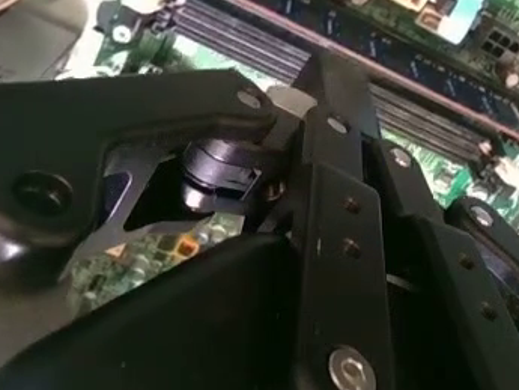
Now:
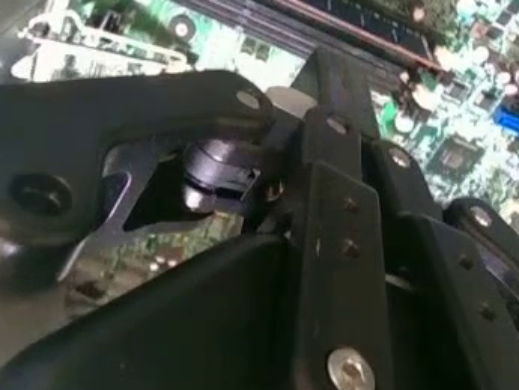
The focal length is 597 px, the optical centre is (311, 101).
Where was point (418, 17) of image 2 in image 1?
[512, 83]
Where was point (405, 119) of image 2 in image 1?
[480, 192]
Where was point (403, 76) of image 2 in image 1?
[484, 145]
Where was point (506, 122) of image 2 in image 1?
out of view
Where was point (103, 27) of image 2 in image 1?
hidden
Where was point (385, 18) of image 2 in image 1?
[472, 82]
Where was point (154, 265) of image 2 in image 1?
hidden
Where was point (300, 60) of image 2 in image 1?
hidden
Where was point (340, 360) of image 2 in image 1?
on the gripper
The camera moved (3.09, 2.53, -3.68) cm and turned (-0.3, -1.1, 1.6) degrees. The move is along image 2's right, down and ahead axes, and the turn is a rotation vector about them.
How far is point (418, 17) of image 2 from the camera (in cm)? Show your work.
Same point in image 1: (512, 83)
Lens distortion: small
With the camera's turn undone = (512, 83) rotated by (0.3, 1.1, -1.6) degrees = (524, 74)
Shift in x = 524 - 418 = 106 px
Pixels from centre = 524 - 311 = 213 px
Depth = (focal length × move right - pixels from centre × move ahead) / shift = (597 × 3.09 - 213 × (-3.68)) / 106 = (1844.73 - (-783.84)) / 106 = 2628.57 / 106 = 24.8 cm
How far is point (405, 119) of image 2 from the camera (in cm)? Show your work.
Same point in image 1: (480, 192)
Lens distortion: small
With the camera's turn undone = (480, 192) rotated by (0.3, 1.1, -1.6) degrees = (495, 184)
Shift in x = 495 - 405 = 90 px
Pixels from centre = 495 - 311 = 184 px
Depth = (focal length × move right - pixels from centre × move ahead) / shift = (597 × 3.09 - 184 × (-3.68)) / 90 = (1844.73 - (-677.12)) / 90 = 2521.85 / 90 = 28.0 cm
